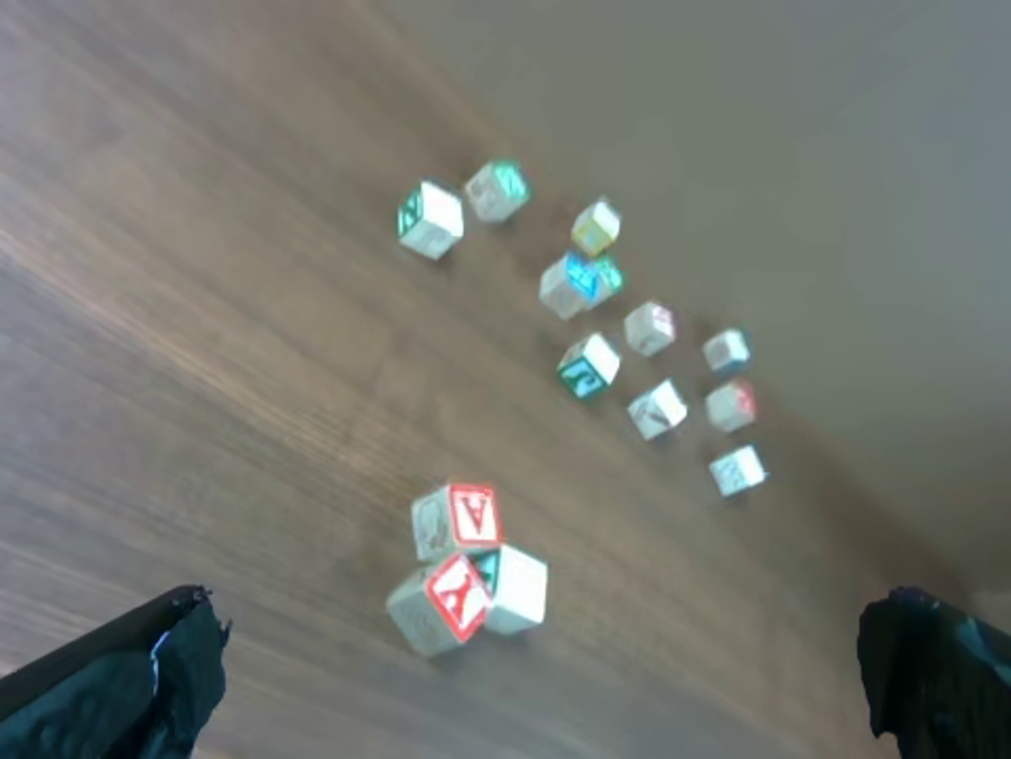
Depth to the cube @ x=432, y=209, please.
It's about 41 centimeters away.
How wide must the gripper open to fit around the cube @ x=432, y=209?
Close to 4 centimeters.
